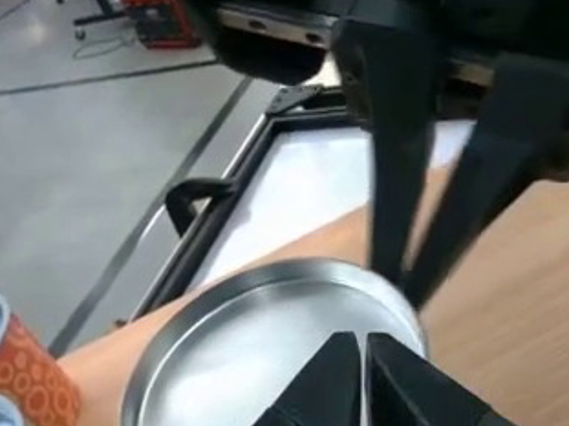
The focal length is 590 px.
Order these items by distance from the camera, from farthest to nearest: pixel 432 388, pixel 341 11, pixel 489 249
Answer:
pixel 489 249 > pixel 341 11 > pixel 432 388

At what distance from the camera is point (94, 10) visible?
4675 millimetres

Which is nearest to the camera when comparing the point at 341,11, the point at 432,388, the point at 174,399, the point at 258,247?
the point at 432,388

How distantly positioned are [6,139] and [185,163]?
1.391m

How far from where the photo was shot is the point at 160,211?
2351 mm

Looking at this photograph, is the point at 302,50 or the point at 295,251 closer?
the point at 302,50

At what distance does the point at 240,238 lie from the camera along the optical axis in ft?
1.903

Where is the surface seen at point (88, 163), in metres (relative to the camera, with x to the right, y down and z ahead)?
(-0.915, -0.228, 2.839)

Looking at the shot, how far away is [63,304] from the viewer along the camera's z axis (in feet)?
6.828

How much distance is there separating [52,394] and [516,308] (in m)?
0.196

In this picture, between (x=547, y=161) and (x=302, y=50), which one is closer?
(x=547, y=161)

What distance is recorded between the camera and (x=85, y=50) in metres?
4.135

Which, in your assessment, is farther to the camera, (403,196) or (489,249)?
(489,249)

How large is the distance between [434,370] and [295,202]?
1.691 ft

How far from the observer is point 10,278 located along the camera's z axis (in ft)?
7.555

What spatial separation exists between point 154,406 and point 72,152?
3.044 m

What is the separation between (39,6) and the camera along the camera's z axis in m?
5.276

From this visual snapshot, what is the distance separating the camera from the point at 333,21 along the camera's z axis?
180 millimetres

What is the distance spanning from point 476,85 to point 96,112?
130.49 inches

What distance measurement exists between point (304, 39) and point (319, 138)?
490mm

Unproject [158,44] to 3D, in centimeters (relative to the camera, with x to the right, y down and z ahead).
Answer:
(-76.1, -101.6, 370.5)

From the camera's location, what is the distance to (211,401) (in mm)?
125

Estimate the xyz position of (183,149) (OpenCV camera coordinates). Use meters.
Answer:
(-0.442, -0.280, 2.674)
